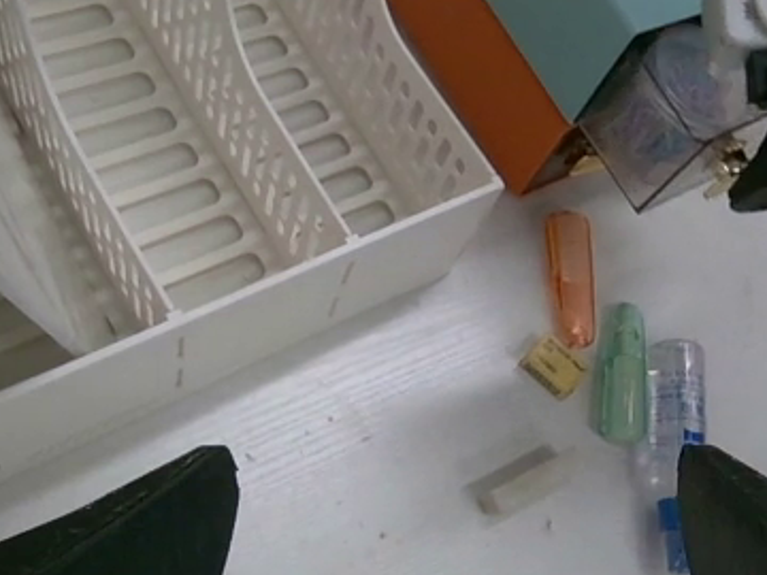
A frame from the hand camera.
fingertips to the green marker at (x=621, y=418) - 32 centimetres.
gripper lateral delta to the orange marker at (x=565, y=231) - Right: 6 centimetres.
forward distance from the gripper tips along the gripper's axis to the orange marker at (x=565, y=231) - 29 centimetres.
